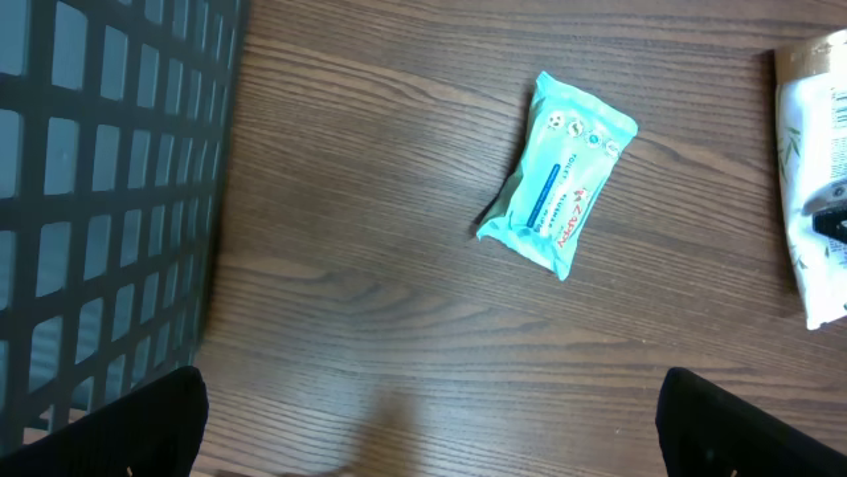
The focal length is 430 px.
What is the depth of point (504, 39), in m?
0.320
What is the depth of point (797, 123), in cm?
31.3
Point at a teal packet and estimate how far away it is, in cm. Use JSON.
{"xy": [580, 133], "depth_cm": 30.2}
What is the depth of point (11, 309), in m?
0.138
